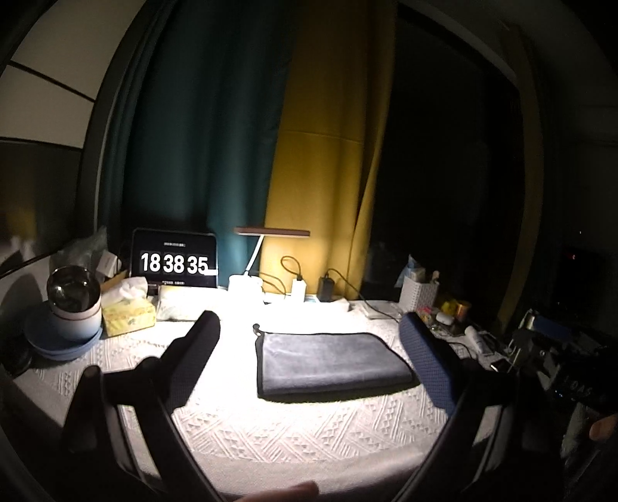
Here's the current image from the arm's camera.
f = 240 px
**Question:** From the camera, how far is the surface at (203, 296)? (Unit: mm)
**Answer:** 533 mm

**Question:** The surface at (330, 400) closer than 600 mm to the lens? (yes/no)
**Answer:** yes

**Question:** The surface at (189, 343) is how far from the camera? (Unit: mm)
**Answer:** 78 mm

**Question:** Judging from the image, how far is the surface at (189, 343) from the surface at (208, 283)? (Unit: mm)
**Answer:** 576 mm

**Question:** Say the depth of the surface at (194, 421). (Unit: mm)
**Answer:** 236 mm

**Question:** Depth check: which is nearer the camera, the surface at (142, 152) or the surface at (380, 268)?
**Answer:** the surface at (142, 152)

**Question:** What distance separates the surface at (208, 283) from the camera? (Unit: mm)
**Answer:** 604 mm

